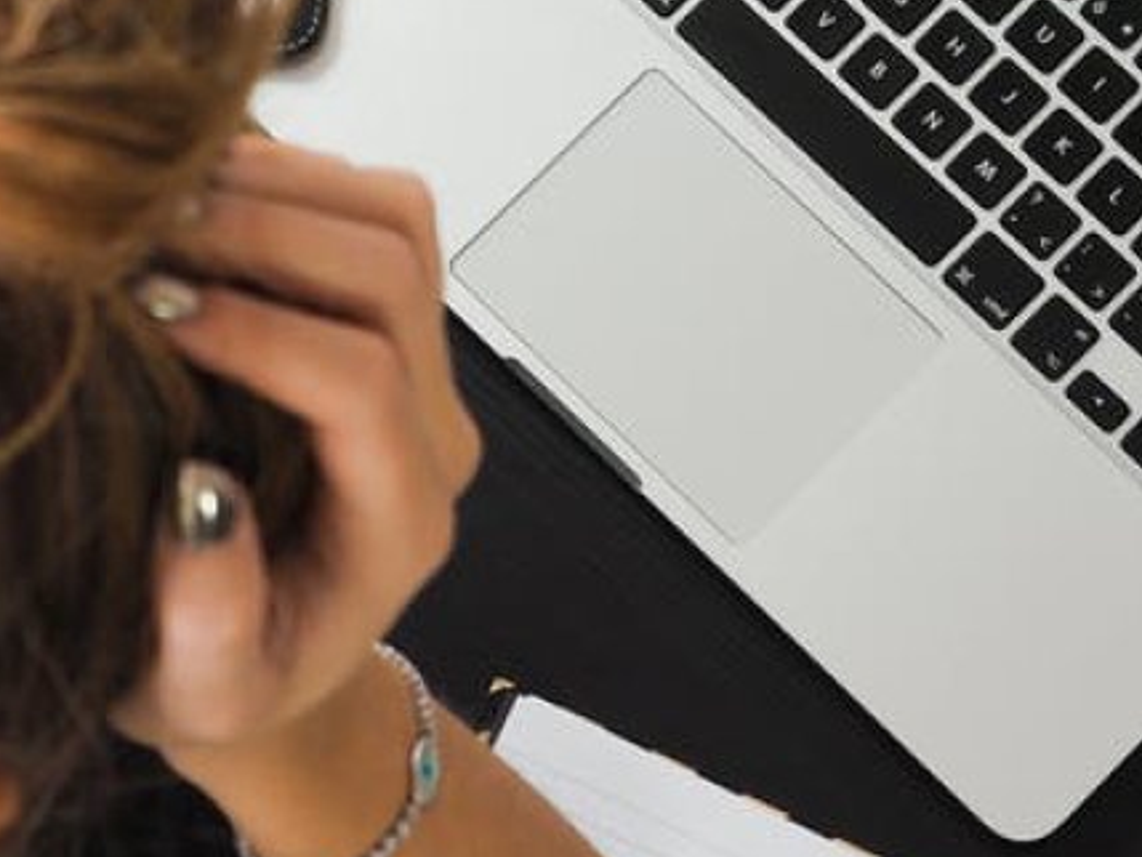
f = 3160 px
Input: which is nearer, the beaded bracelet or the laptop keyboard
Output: The beaded bracelet
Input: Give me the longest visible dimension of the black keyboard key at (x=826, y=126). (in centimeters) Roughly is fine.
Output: 9 centimeters
